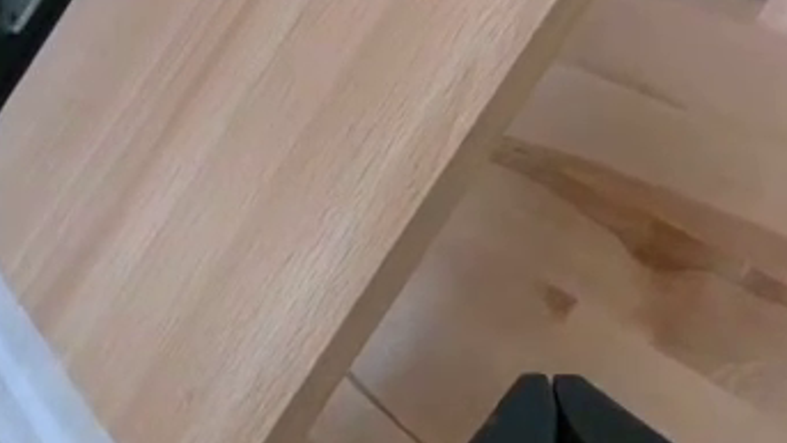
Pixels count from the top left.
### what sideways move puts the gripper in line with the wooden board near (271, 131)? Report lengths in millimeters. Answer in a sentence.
It's 69 mm left.

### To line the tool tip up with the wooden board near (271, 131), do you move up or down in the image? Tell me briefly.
Up in the wrist-cam view.

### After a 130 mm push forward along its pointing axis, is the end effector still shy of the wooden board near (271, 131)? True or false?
False

